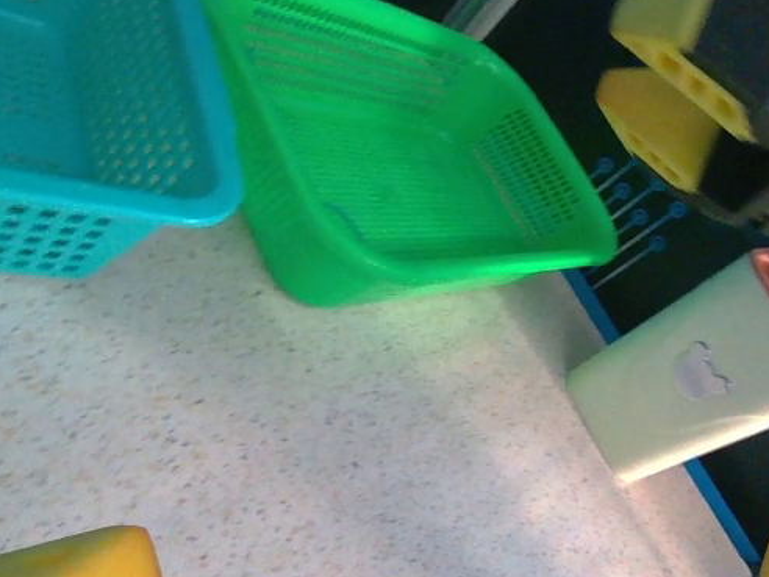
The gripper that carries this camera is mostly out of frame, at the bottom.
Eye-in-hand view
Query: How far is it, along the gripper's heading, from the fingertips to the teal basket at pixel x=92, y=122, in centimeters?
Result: 30.0
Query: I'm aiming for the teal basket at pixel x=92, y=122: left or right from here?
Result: left
